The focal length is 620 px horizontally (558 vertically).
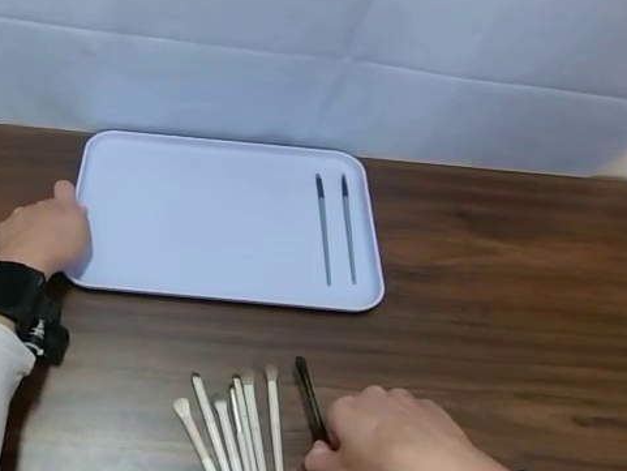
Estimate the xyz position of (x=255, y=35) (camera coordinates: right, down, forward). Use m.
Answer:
(-0.053, -0.206, 0.579)

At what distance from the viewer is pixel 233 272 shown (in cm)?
60.4

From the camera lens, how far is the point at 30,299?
0.430 metres

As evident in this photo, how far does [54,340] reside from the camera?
19.01 inches

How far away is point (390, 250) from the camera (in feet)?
2.181

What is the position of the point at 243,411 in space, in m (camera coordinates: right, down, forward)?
(-0.058, 0.162, 0.519)

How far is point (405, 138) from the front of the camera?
730 millimetres

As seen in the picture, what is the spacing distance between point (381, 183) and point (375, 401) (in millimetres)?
323

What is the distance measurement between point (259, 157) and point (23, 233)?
304 millimetres

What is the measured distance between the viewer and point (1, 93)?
0.617 meters

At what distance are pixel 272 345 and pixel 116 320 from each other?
0.473ft

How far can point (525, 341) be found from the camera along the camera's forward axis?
2.083 ft

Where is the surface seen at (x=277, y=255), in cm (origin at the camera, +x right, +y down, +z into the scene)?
(-3.7, 2.2, 62.8)

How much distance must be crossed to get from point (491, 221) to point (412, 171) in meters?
0.101

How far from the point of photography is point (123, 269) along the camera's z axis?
57.4 centimetres

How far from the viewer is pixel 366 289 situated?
619mm
